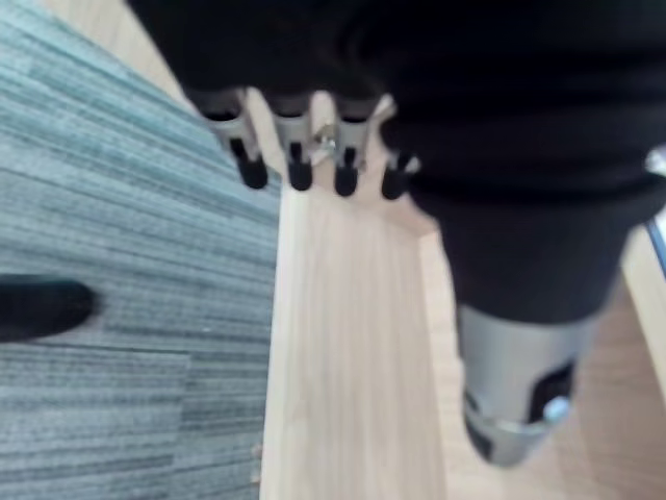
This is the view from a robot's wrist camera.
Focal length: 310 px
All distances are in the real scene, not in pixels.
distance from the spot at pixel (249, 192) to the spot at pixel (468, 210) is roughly 565 mm
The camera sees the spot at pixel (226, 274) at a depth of 493 mm.
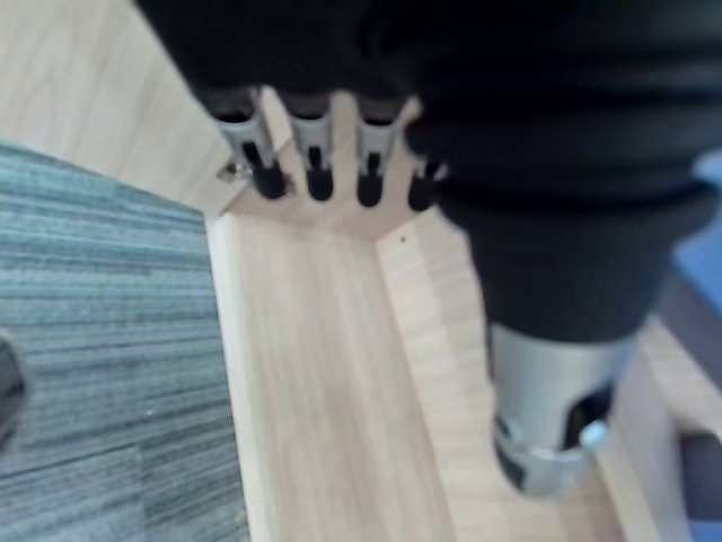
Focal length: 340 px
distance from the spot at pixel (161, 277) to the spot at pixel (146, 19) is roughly 510 mm
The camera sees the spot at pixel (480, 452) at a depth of 602 mm.
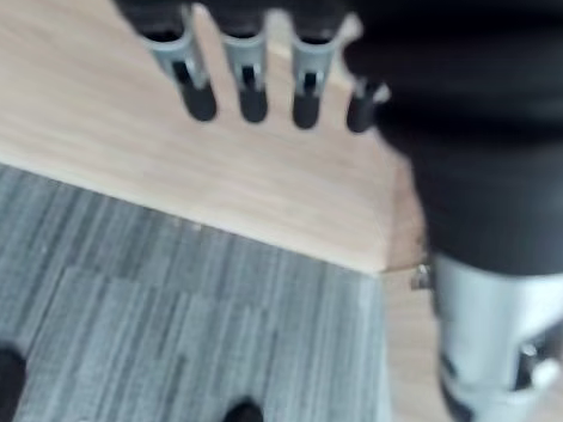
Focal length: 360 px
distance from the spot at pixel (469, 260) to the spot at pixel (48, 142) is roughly 568 mm
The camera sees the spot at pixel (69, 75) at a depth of 542 mm.
